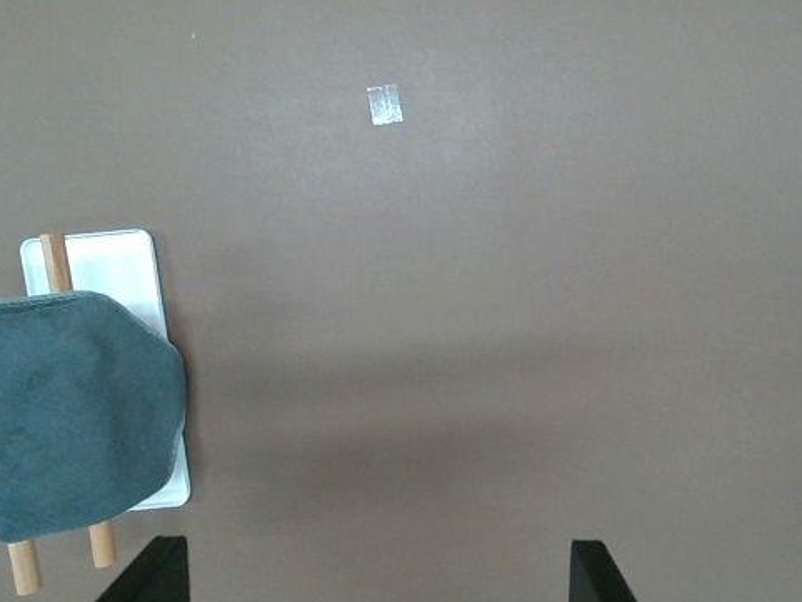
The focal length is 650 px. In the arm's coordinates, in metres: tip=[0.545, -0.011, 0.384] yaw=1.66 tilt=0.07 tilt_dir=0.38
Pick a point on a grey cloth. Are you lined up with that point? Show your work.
Grey cloth: at (72, 384)
Going straight down, the gripper lands at: (402, 307)
Offset right in the picture ~ -0.224 m
Offset up in the picture ~ -0.030 m
Picture right, in the arm's axes = (cos(yaw), sin(yaw)) = (cos(1.66), sin(1.66)) = (-0.089, 0.996)
Picture up, in the arm's axes = (-sin(yaw), cos(yaw)) = (-0.996, -0.089)
Move = offset right * picture right + offset up * picture up = -0.224 * (-0.089, 0.996) + (-0.030) * (-0.996, -0.089) = (0.050, -0.220) m
Goal = tip + move = (0.545, -0.011) + (0.050, -0.220) = (0.595, -0.231) m
Distance to move = sqrt(0.050**2 + (-0.220)**2) = 0.226 m
Lined up (within 0.02 m)? 0.226 >= 0.02, so no
